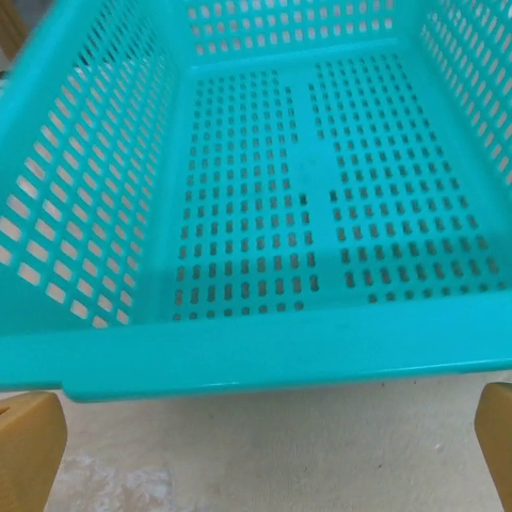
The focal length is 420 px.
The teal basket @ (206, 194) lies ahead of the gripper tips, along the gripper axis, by 7 inches.
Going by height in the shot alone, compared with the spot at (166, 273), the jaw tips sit lower.
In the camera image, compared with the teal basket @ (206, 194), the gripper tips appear lower.
